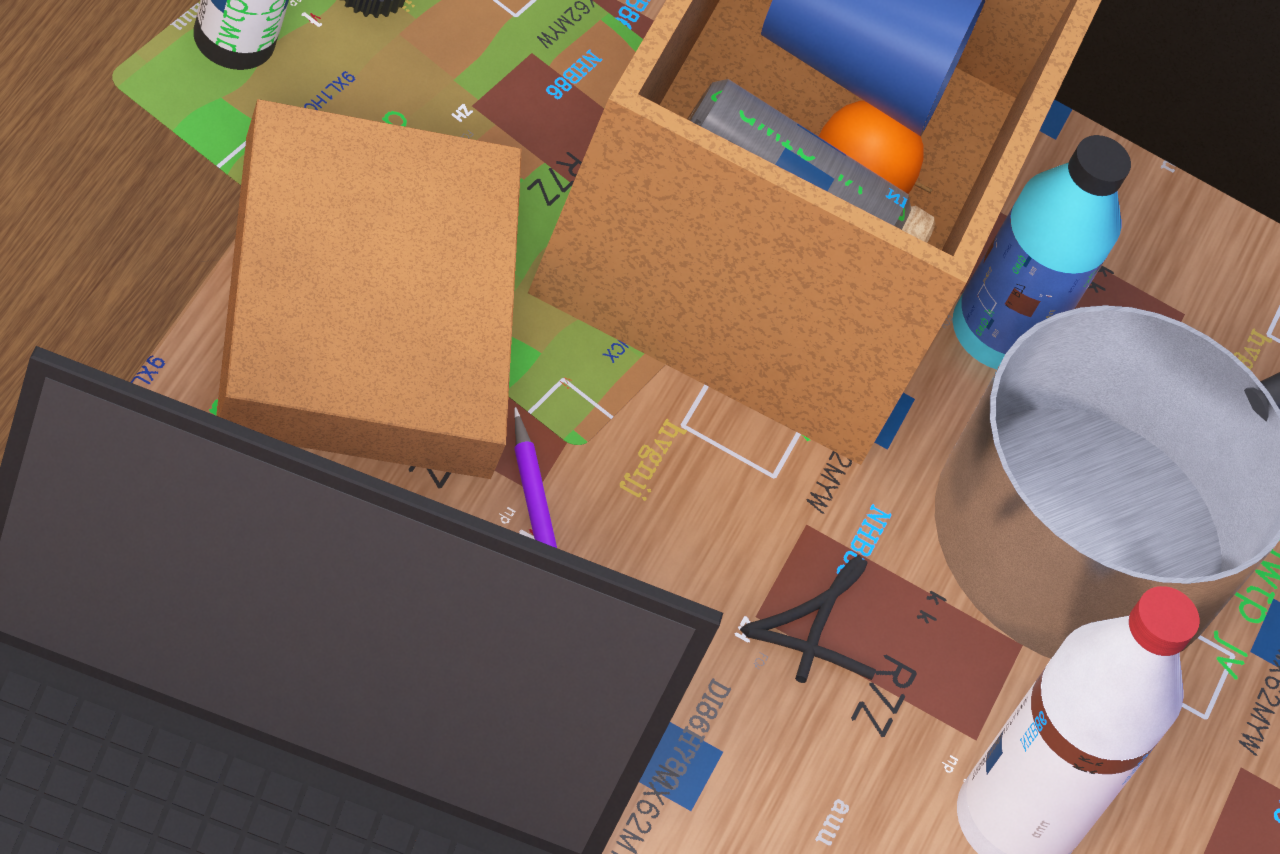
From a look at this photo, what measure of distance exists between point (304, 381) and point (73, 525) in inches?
8.12

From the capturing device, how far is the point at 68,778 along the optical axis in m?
1.76

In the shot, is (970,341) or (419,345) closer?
(419,345)

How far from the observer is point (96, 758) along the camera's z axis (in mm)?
1771

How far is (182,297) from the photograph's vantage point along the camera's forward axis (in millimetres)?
3088

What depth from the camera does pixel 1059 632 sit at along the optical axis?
1.94 m

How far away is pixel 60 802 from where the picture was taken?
1.75 metres

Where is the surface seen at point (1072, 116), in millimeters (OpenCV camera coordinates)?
(251, -180, 2179)

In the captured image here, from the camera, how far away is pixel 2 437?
9.739 ft

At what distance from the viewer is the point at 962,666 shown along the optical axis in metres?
1.95

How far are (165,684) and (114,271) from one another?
1.34 m

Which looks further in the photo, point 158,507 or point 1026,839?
point 1026,839

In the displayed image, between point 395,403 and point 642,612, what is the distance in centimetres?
27.6

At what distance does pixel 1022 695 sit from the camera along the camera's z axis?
194.6 centimetres

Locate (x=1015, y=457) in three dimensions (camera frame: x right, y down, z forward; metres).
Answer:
(0.203, 0.016, 2.025)

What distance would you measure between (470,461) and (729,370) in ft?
0.52
